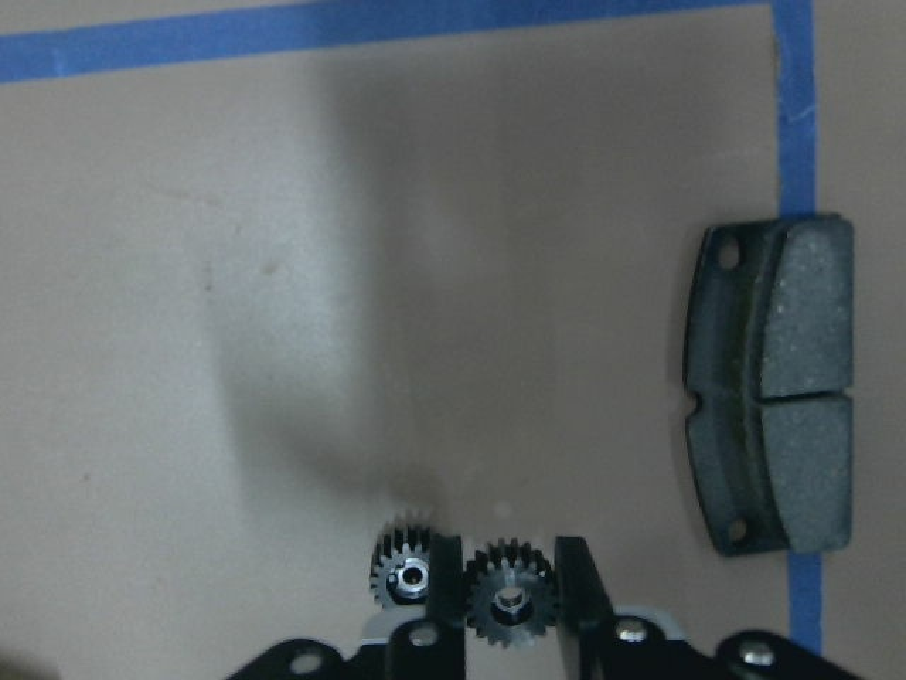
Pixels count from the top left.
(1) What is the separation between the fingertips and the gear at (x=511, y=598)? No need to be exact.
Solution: roughly 2 cm
